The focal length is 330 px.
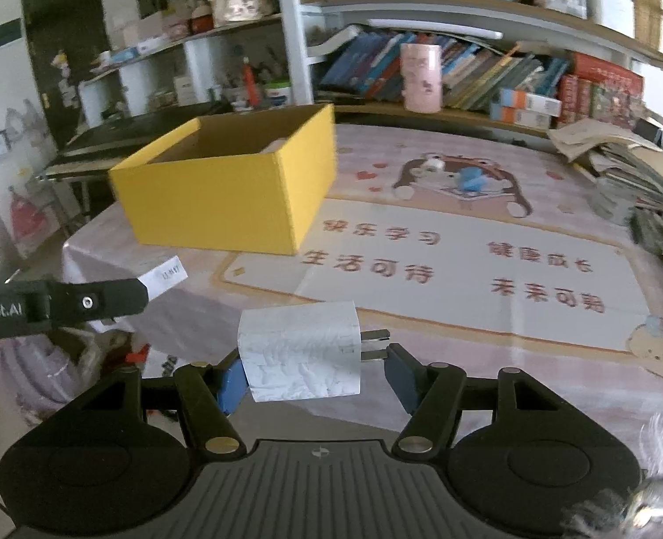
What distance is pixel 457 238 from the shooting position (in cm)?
36.4

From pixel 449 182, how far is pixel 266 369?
45.0cm

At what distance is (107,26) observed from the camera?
3.358 ft

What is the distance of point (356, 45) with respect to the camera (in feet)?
2.272

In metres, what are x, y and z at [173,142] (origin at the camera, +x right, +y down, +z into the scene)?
(-0.244, -0.199, 0.444)

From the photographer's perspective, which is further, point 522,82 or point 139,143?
point 139,143

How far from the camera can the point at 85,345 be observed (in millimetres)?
1064

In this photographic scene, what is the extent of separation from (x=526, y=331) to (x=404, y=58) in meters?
0.638

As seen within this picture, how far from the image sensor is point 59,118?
158.8 centimetres

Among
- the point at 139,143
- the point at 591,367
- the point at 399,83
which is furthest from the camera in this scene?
the point at 139,143

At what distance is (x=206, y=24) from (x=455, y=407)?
108.8cm

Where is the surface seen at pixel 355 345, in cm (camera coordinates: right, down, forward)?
(0.9, 2.7, 11.4)

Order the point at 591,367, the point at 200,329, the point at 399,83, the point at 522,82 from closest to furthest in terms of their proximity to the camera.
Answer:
the point at 591,367 < the point at 200,329 < the point at 522,82 < the point at 399,83

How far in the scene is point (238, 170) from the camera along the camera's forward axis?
299 mm

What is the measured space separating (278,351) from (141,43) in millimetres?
1292

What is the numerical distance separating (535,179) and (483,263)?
296mm

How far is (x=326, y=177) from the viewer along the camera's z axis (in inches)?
18.07

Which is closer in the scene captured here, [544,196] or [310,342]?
[310,342]

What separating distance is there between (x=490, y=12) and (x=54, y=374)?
1667mm

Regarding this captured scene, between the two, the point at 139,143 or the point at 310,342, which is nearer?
the point at 310,342

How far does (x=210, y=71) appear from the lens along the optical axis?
36.71 inches

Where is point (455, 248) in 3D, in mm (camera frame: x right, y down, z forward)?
(139, -23, 349)

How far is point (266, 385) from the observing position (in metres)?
0.117
